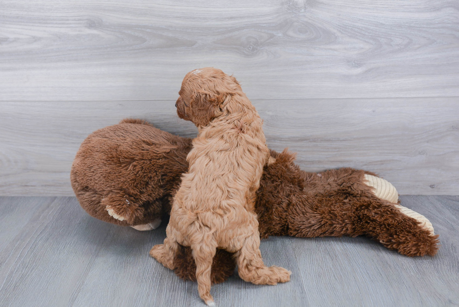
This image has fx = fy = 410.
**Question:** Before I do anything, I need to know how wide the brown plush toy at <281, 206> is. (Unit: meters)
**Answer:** Something like 0.198 m.

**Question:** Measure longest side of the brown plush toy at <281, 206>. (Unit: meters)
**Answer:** Somewhere around 0.530 m.

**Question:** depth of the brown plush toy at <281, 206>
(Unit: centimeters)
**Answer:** Roughly 62.8 cm from the viewpoint.

